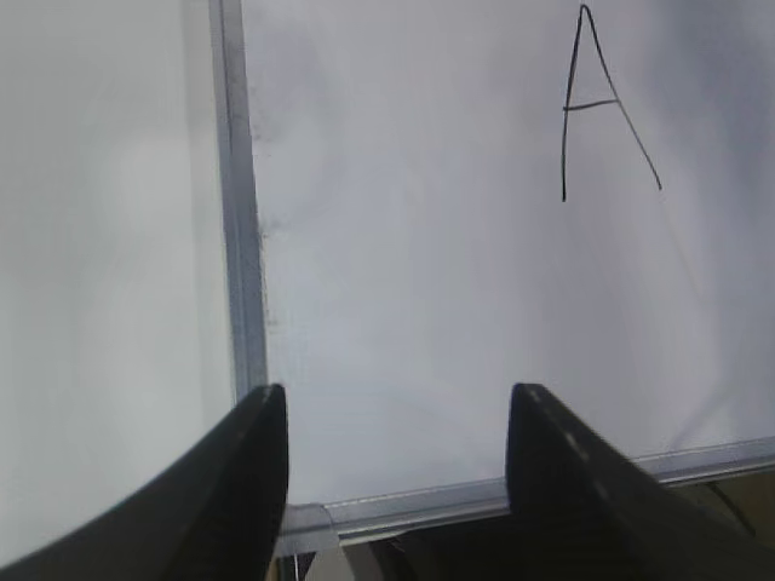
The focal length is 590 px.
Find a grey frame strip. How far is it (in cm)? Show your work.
Pixel: (235, 144)
Edges: (223, 200), (254, 198)
Size in pixels = √((254 − 223)² + (200 − 198)²) = 31 px
Actual size ≈ 1.7 cm
Depth = focal length × actual size ÷ size in pixels = 590 × 1.7 ÷ 31 = 32.4 cm
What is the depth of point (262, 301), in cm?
31.8
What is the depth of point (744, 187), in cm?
39.4
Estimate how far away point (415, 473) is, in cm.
32.0
